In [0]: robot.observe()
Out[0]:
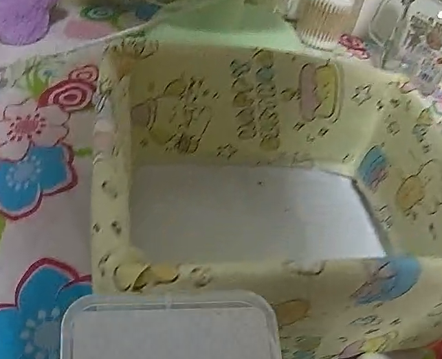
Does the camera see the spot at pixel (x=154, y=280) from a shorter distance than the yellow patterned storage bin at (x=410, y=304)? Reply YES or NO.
YES
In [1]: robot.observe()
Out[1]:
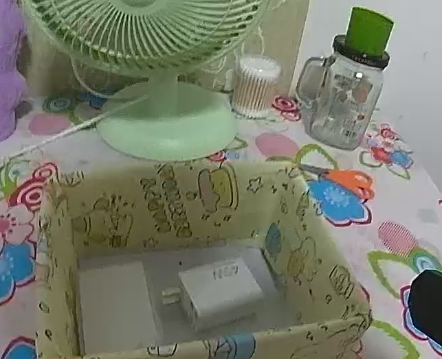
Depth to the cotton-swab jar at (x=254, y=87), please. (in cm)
55.3 centimeters
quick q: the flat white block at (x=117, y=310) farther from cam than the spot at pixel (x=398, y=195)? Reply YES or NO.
NO
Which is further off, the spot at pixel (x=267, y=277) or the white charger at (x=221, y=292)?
the spot at pixel (x=267, y=277)
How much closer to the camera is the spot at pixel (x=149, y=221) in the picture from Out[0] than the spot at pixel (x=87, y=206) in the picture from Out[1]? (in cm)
6.1 centimeters
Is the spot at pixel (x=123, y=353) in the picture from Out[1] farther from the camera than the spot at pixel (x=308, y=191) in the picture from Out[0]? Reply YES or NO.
NO
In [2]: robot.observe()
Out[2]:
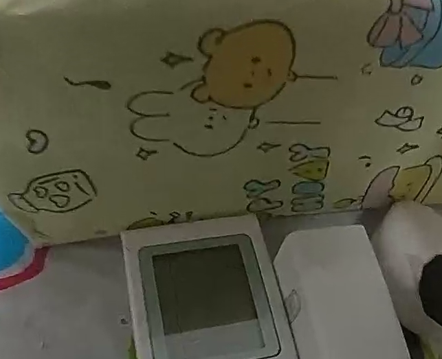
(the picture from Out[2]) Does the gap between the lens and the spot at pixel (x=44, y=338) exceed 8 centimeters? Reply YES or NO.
YES
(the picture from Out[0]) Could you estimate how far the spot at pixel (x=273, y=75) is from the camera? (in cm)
25.2 centimeters
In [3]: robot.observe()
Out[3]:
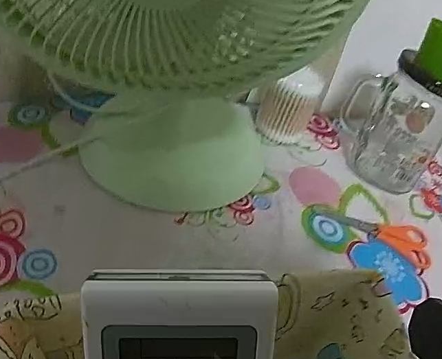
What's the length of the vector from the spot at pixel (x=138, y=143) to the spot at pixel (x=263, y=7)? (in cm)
20.2 centimeters
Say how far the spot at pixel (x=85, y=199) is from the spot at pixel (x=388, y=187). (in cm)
30.2 centimeters
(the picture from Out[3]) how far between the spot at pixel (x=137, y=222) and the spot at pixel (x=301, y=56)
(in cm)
18.0 centimeters
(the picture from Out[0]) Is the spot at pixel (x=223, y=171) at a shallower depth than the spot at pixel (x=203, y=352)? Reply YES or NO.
NO
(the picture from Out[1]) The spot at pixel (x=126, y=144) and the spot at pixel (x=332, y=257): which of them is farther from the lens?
the spot at pixel (x=126, y=144)
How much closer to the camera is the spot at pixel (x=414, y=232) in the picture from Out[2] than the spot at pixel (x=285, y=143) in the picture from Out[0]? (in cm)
14.8 centimeters
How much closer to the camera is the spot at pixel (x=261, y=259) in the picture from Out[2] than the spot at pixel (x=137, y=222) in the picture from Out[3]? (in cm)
20.5 centimeters
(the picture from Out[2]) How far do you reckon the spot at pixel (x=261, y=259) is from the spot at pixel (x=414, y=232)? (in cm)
5.9 centimeters
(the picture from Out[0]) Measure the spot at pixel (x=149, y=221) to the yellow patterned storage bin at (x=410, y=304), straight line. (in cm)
15.3 centimeters
